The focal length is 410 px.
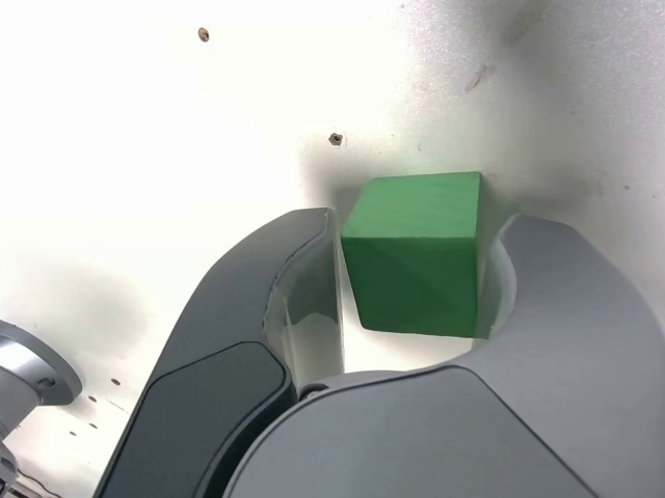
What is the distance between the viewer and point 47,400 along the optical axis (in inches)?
14.33

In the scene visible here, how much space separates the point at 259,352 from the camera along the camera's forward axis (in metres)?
0.073

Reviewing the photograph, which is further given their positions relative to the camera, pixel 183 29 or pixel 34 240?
pixel 34 240

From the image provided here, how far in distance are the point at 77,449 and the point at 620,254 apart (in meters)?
0.608

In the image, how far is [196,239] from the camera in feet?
0.671

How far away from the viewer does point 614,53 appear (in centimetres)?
10.7

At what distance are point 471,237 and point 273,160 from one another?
0.088m

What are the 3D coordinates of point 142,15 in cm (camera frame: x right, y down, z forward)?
(-6.7, -8.4, 14.3)

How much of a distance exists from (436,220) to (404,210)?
0.039 feet

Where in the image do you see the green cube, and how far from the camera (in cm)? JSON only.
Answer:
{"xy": [416, 254], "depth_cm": 11.3}

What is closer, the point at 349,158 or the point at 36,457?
the point at 349,158

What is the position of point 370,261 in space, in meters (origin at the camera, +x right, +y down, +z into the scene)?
(0.012, 0.004, 0.119)

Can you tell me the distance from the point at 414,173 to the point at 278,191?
5.7 cm

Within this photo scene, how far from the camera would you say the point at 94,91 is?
0.557 ft

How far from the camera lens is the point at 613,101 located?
11.4 cm

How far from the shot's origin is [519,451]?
0.164 feet

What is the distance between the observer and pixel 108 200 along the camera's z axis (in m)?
0.208

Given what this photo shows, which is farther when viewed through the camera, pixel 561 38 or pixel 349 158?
pixel 349 158
